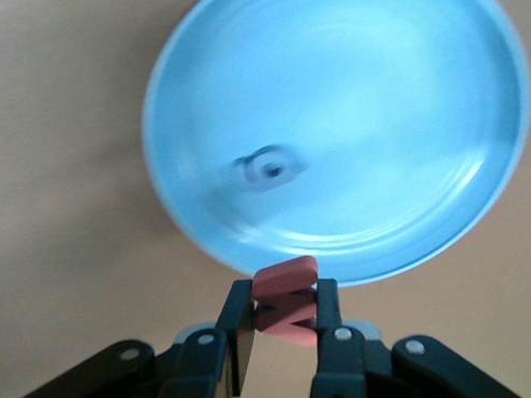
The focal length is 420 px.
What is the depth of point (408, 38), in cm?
21.5
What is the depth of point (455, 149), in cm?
24.5
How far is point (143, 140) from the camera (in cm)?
23.3
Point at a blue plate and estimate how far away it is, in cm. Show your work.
Location: (337, 110)
Edge pixels: (148, 88), (525, 131)
Span in the image = √((525 - 148)² + (131 - 88)²) = 379 px
Actual span ≈ 19.3 cm
Distance from the camera = focal length · actual span / span in the image = 420 · 19.3 / 379 = 21.4 cm
